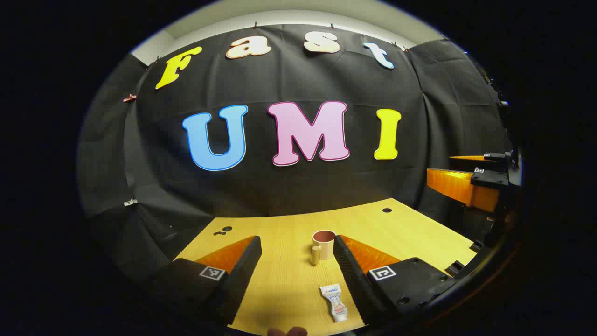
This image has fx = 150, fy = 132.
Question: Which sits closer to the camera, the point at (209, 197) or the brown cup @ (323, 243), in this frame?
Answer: brown cup @ (323, 243)

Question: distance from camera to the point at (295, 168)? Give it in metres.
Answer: 0.681

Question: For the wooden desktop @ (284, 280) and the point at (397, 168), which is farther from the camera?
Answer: point at (397, 168)

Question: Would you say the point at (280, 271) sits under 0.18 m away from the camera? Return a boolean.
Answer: false

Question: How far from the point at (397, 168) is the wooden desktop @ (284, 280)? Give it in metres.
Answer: 0.831

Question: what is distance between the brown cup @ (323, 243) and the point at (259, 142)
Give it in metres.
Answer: 0.520

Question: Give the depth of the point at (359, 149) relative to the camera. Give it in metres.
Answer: 0.677

